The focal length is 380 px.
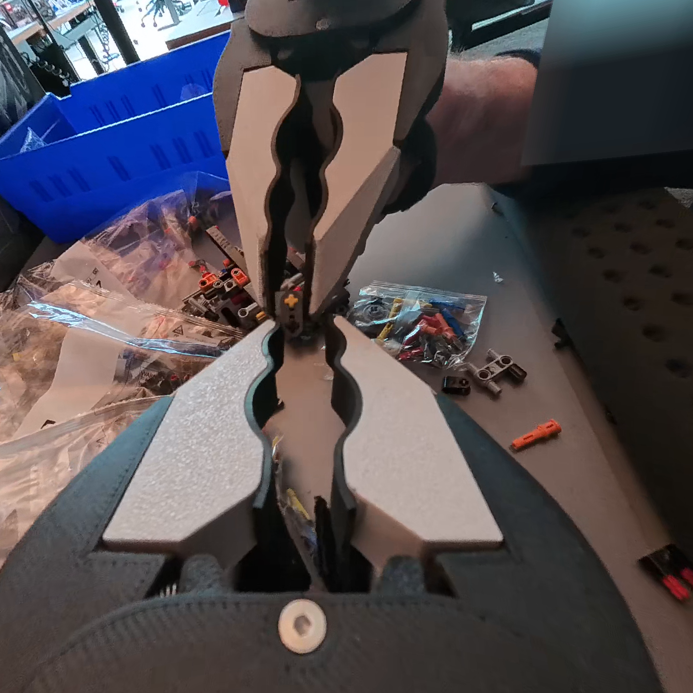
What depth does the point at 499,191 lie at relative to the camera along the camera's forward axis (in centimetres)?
31.0

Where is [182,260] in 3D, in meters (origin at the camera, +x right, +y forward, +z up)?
(-0.146, 0.326, 0.075)

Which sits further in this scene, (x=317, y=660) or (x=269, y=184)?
(x=269, y=184)

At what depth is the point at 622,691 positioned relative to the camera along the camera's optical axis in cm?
4.9

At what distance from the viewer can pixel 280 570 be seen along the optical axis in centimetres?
16.5

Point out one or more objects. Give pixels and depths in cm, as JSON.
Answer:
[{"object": "black perforated mat", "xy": [666, 323], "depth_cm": 21.2}, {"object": "orange pin", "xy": [536, 436], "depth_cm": 20.3}, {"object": "half-built assembly", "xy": [220, 293], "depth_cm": 27.8}, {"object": "grey connector", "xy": [495, 370], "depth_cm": 22.9}]

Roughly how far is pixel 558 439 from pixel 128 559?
20.6cm

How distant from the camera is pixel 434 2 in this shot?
15.3 centimetres

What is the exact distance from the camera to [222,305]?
0.30 meters

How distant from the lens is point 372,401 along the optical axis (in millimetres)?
93

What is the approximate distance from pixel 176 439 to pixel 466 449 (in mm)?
61

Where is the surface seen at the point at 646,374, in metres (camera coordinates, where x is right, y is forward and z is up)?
(0.138, 0.196, -0.014)

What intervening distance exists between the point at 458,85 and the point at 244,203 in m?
0.15

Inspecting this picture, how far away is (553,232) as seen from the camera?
0.883 feet

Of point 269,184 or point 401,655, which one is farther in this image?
point 269,184

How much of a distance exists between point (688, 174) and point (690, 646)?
28.1cm

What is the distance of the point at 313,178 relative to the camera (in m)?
0.18
